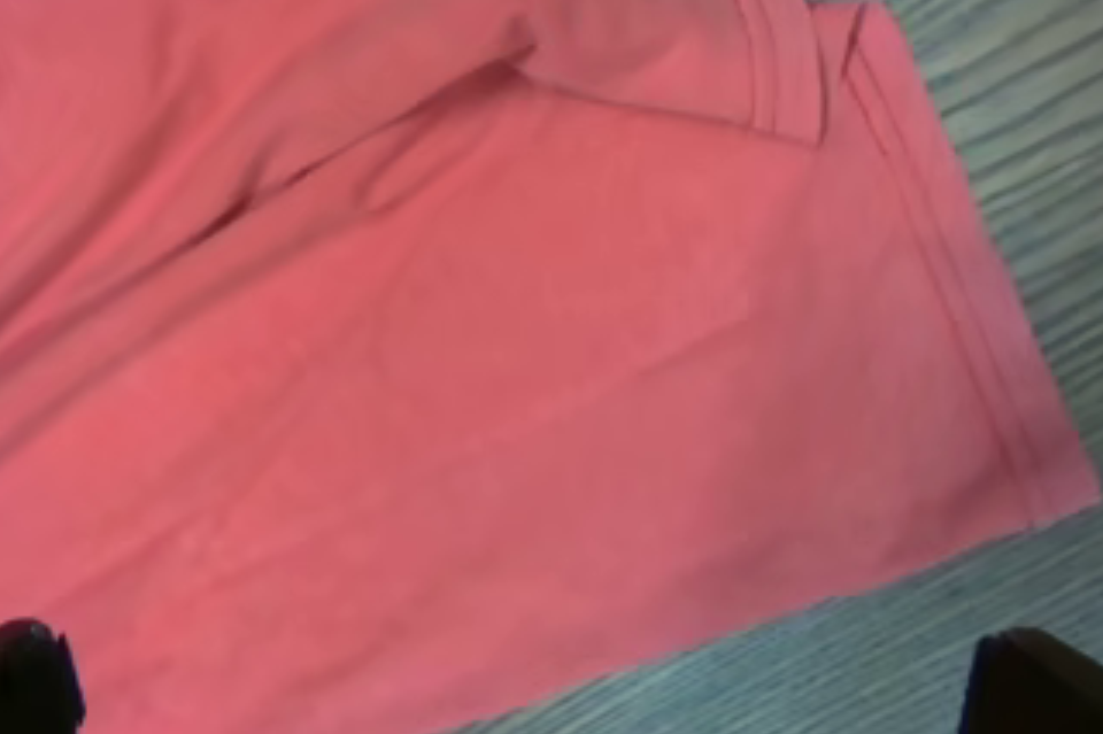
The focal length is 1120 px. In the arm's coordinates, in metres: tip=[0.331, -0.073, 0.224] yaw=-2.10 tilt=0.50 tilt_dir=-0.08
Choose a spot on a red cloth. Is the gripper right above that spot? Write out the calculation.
Red cloth: at (356, 315)
Where the gripper would land: (708, 414)
Error right in the image ≈ -0.105 m
Error up in the image ≈ 0.028 m
Image right, in the arm's axes = (cos(yaw), sin(yaw)) = (cos(-2.10), sin(-2.10)) = (-0.505, -0.863)
Image up, in the arm's axes = (-sin(yaw), cos(yaw)) = (0.863, -0.505)
Move = error right · image right + error up · image up = -0.105 · (-0.505, -0.863) + 0.028 · (0.863, -0.505) = (0.077, 0.076) m
Goal = tip + move = (0.331, -0.073) + (0.077, 0.076) = (0.408, 0.003) m
Length of the move = √(0.077² + 0.076²) = 0.108 m
Lined up (within 0.02 m)? 0.108 ≥ 0.02, so no
